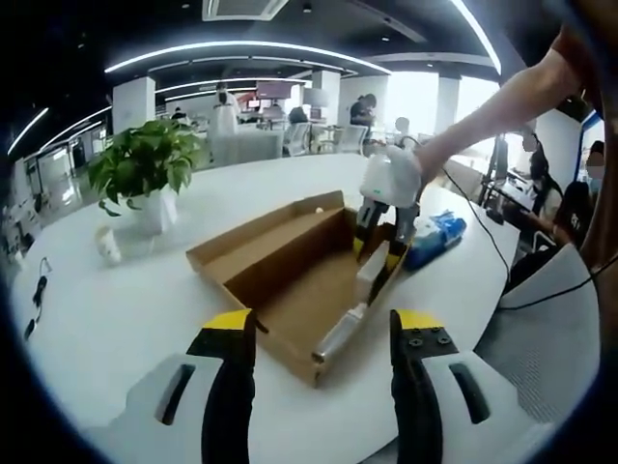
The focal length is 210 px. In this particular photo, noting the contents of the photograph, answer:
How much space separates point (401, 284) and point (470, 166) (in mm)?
2249

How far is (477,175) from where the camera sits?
5.532 feet

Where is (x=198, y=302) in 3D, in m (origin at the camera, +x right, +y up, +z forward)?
(-0.204, -0.132, 0.289)

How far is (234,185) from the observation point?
0.75m

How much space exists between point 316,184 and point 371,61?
5.53 metres

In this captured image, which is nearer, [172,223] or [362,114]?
[172,223]

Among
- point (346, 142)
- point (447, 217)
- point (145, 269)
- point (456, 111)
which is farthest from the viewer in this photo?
point (456, 111)

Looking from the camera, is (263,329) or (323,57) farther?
(323,57)

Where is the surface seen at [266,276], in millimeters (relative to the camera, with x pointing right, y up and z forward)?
(-76, -76, 287)

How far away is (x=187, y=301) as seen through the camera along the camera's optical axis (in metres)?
0.28

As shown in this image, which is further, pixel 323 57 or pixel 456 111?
pixel 323 57

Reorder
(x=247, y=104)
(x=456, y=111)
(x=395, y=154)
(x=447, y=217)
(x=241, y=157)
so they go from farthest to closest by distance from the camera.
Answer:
(x=247, y=104), (x=456, y=111), (x=241, y=157), (x=447, y=217), (x=395, y=154)

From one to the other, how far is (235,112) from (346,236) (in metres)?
2.59

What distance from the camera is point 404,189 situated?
0.23 meters

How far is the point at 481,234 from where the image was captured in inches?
20.67

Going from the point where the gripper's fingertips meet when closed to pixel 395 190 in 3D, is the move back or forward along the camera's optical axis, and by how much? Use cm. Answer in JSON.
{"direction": "forward", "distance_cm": 11.0}

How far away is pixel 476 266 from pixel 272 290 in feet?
1.57

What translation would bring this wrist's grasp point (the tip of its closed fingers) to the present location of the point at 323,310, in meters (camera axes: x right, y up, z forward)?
(0.011, -0.084, 0.176)

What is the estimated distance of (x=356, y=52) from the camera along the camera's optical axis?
12.357 ft

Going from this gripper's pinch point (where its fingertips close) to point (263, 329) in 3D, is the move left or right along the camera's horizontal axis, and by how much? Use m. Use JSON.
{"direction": "left", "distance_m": 0.057}

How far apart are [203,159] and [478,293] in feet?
2.61

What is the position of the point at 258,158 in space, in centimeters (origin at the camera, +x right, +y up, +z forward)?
(-36.7, 41.0, 117.9)

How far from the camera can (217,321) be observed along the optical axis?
0.291 feet

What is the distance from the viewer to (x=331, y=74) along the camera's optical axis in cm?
524.1

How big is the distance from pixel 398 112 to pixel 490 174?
476.7 cm

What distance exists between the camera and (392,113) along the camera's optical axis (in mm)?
4695

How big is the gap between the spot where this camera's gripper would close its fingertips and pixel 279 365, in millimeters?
170
